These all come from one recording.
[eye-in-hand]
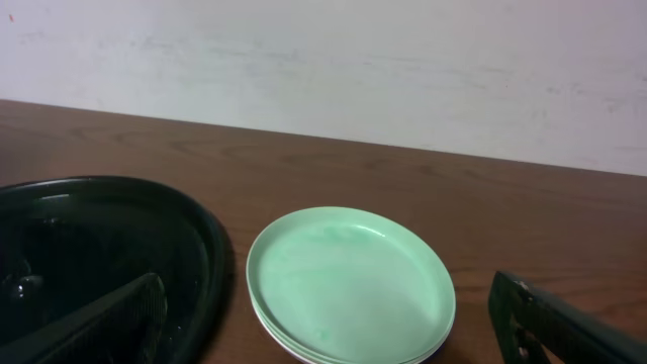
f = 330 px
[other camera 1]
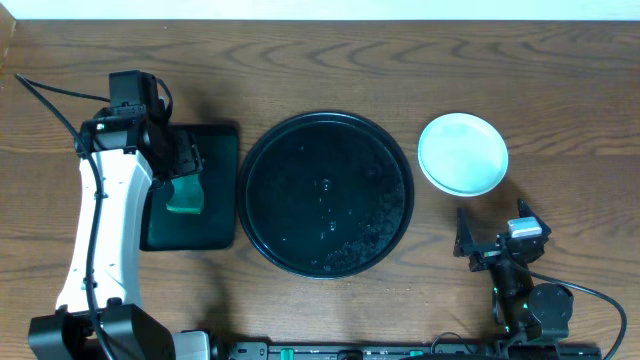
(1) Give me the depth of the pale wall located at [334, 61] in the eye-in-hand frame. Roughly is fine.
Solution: 55 centimetres
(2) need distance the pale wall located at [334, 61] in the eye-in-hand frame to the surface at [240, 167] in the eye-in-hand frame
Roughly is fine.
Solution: 24 centimetres
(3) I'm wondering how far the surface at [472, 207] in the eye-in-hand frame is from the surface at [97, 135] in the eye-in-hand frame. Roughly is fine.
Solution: 62 centimetres
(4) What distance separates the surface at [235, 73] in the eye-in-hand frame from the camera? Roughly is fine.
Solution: 58 centimetres
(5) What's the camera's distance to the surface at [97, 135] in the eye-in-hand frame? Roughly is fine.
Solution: 57 centimetres
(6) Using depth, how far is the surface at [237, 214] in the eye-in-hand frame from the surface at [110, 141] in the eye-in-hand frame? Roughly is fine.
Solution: 32 centimetres
